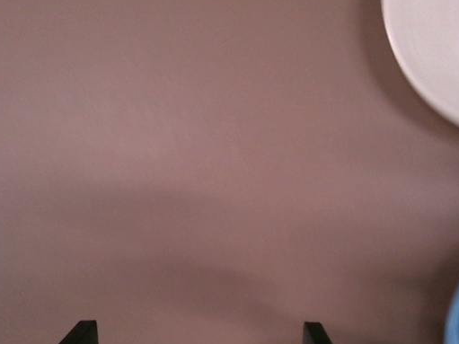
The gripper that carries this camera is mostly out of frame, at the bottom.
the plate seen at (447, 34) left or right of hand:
right
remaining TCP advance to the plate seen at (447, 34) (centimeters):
8.1
